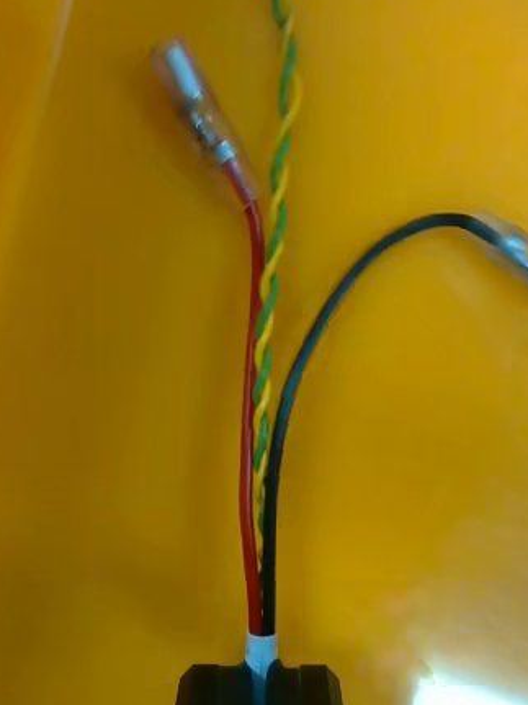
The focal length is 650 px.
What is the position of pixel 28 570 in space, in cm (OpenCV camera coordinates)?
(-4.1, 3.8, 11.1)

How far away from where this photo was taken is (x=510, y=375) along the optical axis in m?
0.100

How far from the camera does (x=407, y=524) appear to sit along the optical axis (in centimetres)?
10.7

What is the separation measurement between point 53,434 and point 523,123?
86mm

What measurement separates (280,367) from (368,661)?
56 mm

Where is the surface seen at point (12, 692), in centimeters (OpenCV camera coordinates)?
(-4.7, 6.3, 11.6)

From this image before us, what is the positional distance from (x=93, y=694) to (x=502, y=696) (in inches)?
2.92

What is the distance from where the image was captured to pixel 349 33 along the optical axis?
9.0 cm

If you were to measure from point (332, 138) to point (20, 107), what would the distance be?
0.045 metres

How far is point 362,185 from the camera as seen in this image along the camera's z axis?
95 millimetres

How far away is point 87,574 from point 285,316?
0.057 m

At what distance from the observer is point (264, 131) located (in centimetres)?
9.4

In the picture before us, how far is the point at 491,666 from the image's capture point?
0.368ft

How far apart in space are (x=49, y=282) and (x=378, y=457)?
0.192ft

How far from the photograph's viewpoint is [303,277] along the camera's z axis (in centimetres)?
9.8

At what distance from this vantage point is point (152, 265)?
98 mm

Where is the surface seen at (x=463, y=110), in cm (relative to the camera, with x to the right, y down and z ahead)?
(2.8, -3.4, 9.2)

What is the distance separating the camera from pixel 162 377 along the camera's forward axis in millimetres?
102
